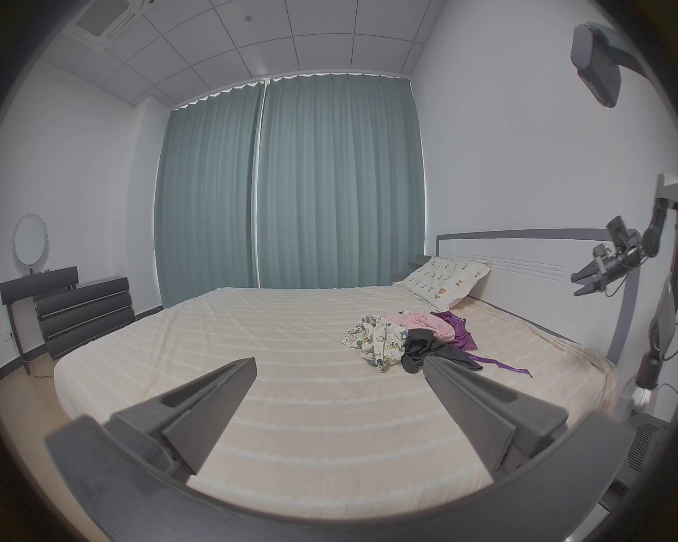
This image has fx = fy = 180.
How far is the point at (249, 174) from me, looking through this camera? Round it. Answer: 170 cm
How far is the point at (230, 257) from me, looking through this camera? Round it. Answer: 182 cm
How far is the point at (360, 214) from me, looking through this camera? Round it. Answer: 180 cm
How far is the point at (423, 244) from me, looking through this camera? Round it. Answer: 186 cm
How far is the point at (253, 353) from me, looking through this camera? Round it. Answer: 58 cm
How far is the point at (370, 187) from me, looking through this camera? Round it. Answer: 176 cm
